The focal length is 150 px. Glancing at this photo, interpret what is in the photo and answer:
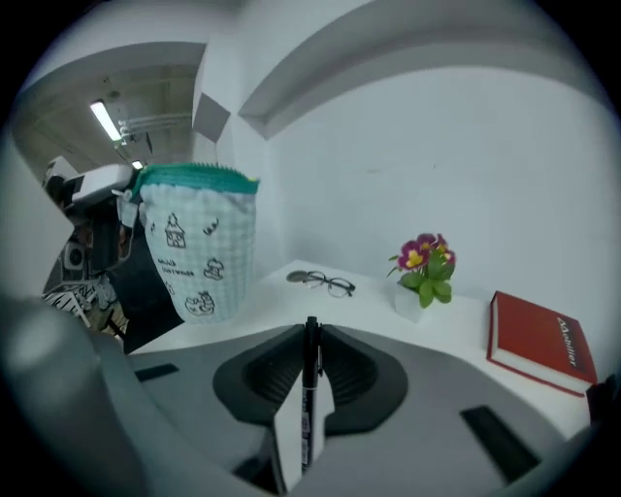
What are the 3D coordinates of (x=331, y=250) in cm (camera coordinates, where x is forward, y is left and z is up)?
(63.2, -7.6, 0.0)

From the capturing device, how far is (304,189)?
2.048 feet

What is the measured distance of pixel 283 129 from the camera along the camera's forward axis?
57.5 cm

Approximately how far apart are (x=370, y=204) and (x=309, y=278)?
0.996 feet

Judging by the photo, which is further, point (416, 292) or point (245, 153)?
point (245, 153)

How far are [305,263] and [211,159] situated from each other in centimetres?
154.3

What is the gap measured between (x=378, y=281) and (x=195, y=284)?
369mm

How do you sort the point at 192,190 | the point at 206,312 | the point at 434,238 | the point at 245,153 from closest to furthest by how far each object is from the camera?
the point at 192,190 < the point at 206,312 < the point at 434,238 < the point at 245,153

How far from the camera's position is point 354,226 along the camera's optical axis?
0.514 meters

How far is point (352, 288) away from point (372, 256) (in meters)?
0.219

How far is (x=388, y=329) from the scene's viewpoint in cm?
21.8

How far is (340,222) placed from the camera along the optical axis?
0.554 metres

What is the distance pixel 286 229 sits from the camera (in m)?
0.818

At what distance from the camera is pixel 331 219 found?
57.8cm

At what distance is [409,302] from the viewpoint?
21.4 cm

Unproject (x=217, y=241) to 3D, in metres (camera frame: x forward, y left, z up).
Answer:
(0.121, 0.089, 0.009)

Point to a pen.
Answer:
(311, 388)

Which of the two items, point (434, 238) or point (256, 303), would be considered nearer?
point (434, 238)
